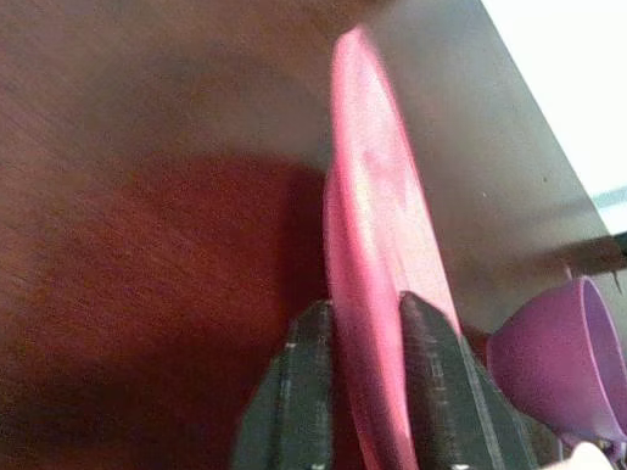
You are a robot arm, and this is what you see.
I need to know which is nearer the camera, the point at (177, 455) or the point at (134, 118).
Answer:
point at (177, 455)
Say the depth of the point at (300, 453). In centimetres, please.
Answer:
6.7
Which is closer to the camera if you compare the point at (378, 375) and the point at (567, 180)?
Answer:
point at (378, 375)
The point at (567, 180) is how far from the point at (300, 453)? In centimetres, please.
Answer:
72.5
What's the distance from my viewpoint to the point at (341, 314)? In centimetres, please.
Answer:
9.8
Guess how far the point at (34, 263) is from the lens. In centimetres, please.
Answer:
10.7
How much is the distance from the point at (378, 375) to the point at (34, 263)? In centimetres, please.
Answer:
7.7
